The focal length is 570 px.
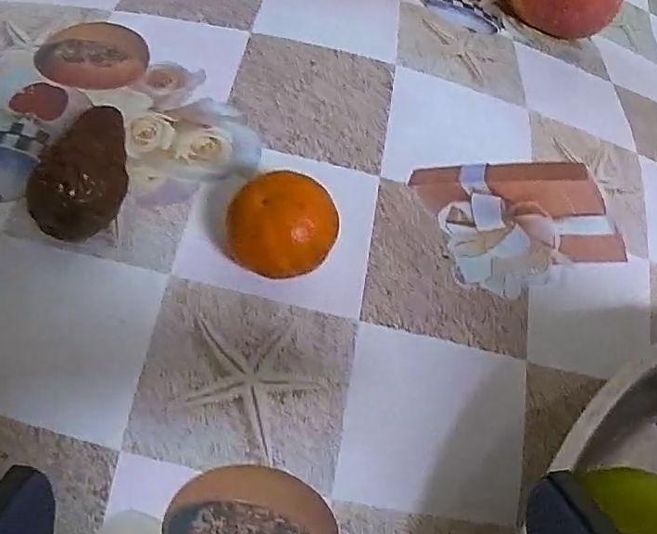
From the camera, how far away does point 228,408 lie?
0.564ft

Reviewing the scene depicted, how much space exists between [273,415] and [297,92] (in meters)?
0.134

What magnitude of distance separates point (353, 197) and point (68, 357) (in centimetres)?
11.9

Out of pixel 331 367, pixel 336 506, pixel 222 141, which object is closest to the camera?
pixel 336 506

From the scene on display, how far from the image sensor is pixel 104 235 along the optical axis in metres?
0.189

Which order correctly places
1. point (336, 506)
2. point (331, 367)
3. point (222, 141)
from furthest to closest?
point (222, 141) > point (331, 367) > point (336, 506)

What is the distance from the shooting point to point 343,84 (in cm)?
23.8

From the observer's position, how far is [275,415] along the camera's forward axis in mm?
174

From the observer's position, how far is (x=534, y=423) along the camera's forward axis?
0.631 feet

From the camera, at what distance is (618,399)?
16.7 cm

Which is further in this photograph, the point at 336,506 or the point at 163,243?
the point at 163,243

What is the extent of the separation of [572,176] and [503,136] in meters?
0.037

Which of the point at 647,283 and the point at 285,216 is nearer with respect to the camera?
the point at 285,216

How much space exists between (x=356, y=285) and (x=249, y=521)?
0.089 metres

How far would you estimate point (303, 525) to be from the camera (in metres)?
0.160

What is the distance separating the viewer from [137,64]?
0.225 metres

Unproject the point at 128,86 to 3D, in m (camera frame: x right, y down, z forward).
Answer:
(-0.082, -0.076, 0.219)

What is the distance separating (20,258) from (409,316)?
13.9 cm

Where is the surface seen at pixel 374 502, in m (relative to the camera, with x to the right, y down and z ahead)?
(0.015, 0.074, 0.168)

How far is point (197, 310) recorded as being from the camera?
18.4 cm

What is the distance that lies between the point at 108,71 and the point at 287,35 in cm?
8.2

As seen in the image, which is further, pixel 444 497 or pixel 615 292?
pixel 615 292

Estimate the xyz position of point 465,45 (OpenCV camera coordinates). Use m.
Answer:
(0.071, -0.113, 0.271)
